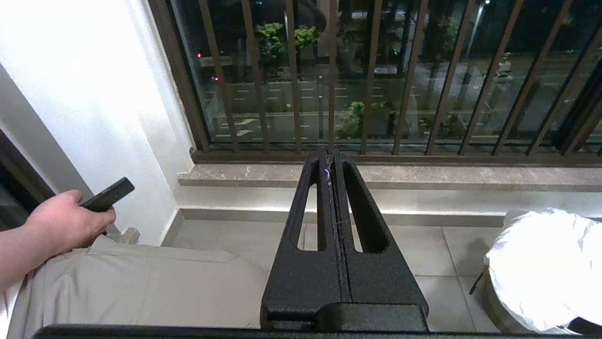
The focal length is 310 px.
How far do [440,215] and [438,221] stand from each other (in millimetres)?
31

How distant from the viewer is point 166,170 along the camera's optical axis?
1236 mm

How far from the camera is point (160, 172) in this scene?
123.5 centimetres

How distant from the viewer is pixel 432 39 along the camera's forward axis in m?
0.93

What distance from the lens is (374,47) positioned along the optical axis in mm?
957

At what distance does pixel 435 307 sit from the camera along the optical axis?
107.0 centimetres

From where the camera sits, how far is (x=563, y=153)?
1.14m

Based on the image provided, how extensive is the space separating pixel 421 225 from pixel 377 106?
0.57 m

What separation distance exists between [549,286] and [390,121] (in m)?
0.67

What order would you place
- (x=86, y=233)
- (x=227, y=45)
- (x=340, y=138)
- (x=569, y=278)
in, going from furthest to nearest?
1. (x=340, y=138)
2. (x=227, y=45)
3. (x=569, y=278)
4. (x=86, y=233)

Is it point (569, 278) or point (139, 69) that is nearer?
point (569, 278)

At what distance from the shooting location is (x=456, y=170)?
118.6 cm

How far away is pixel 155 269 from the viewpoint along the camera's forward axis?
45.4cm

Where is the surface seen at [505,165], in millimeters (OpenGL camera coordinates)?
(787, 21, -1175)

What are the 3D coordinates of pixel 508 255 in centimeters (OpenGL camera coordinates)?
(52.4, -21.5, -76.9)

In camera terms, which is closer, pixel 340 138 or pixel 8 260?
pixel 8 260

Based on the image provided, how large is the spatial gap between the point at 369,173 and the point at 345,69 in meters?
0.41

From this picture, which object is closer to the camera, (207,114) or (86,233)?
(86,233)

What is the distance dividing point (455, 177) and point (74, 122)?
4.139ft

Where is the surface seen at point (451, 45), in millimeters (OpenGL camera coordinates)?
(457, 382, -934)

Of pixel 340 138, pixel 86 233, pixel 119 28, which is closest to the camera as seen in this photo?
pixel 86 233

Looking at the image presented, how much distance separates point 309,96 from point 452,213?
0.77m

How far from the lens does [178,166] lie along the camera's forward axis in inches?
48.14
